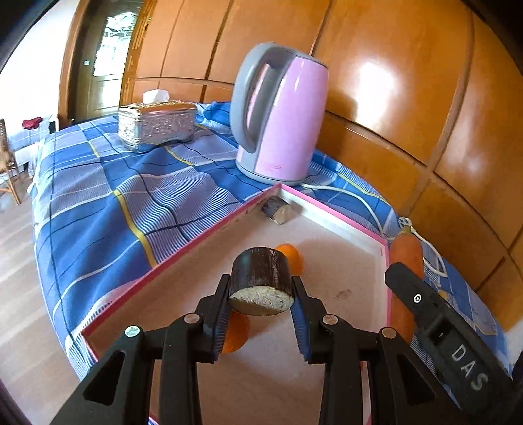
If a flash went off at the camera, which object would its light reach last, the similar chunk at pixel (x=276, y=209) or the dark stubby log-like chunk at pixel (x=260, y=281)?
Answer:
The similar chunk
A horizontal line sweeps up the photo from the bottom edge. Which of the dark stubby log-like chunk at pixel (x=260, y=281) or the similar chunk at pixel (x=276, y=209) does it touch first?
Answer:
The dark stubby log-like chunk
